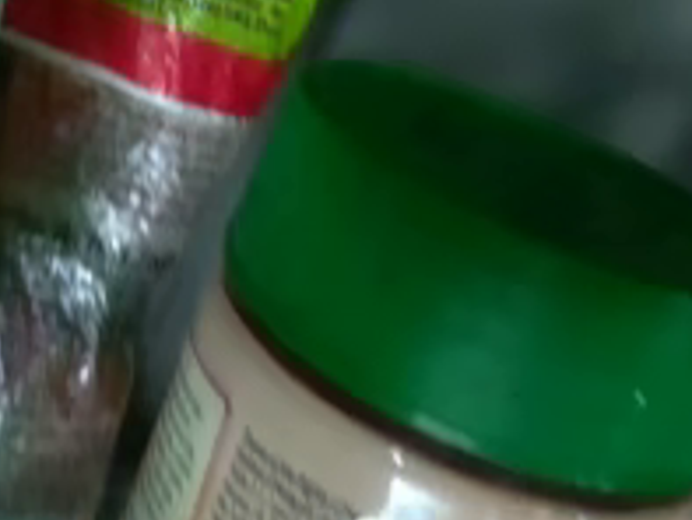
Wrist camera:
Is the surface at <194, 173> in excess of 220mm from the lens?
Nope.
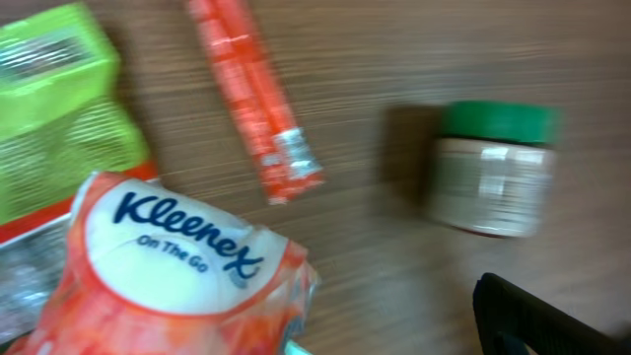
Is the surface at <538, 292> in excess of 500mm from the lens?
Nope.
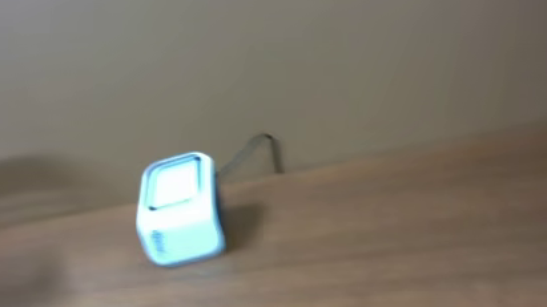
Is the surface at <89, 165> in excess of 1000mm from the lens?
Nope.
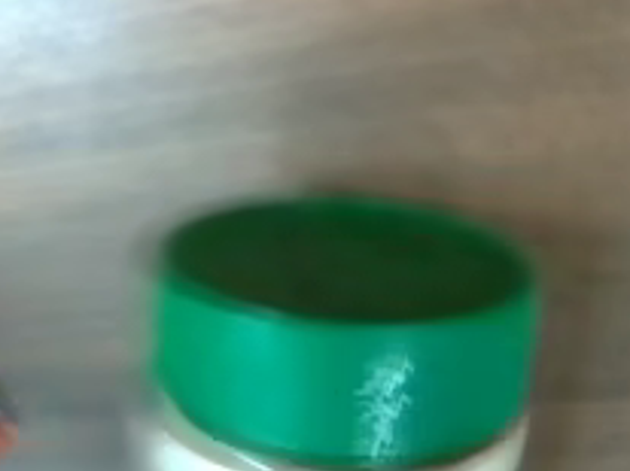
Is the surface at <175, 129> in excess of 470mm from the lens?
Nope.
